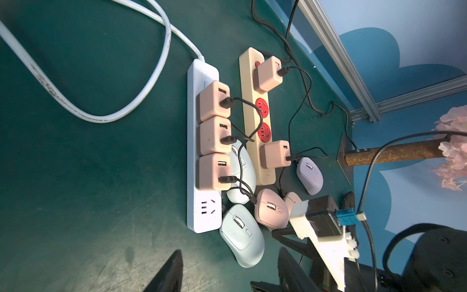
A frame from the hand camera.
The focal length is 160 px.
1. For the pink mouse near (271, 210) and the pink chargers to be equally far from the camera by moving only the pink mouse near (271, 210), should the pink mouse near (271, 210) go toward the camera or away from the camera?
toward the camera
2. Would the pink chargers need a longer hook than the pink mouse near (271, 210) to pull it in to the camera?
no
3. If objects were handed over in order from the top of the image to the bottom, which of the pink chargers or the blue mouse near (241, 235) would be handed over first?
the pink chargers
